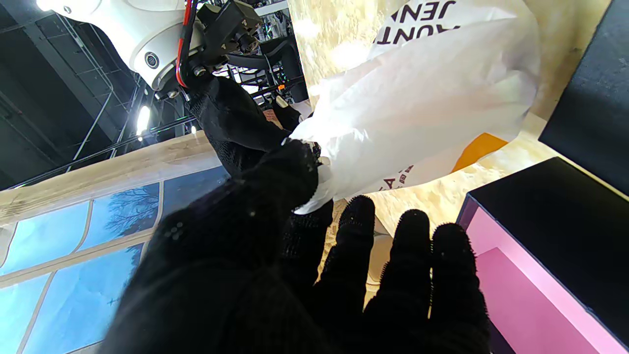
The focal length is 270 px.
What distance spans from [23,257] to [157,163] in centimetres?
45.5

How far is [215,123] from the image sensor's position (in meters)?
0.22

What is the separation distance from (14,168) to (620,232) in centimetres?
481.8

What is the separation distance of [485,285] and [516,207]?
126 mm

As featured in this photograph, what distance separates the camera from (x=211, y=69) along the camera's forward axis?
0.803 ft

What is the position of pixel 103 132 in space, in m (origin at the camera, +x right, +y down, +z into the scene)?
(-2.967, -0.696, 3.789)

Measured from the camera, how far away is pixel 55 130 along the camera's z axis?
11.426 ft

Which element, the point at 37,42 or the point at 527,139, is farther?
the point at 37,42

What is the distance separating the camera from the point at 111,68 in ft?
12.77

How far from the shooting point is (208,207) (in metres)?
0.06

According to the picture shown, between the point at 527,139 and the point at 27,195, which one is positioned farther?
the point at 27,195

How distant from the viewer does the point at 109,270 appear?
2.116 ft

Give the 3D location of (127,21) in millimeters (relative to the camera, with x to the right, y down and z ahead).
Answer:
(-143, -124, 205)

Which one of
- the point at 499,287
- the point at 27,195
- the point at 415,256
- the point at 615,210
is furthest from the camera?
the point at 27,195

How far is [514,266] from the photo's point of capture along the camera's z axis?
0.26m

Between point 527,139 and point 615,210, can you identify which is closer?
point 615,210

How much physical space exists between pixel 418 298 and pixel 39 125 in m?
4.83

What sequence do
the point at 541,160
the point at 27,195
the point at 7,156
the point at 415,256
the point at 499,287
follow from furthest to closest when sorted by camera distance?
the point at 7,156 > the point at 27,195 > the point at 499,287 > the point at 541,160 > the point at 415,256

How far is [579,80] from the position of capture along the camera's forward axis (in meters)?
0.14

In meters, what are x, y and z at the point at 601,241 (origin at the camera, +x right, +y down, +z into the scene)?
(0.156, 0.032, 0.141)

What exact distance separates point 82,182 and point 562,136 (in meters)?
1.32

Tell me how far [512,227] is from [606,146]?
6.2cm

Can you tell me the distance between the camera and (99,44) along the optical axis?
3703 millimetres
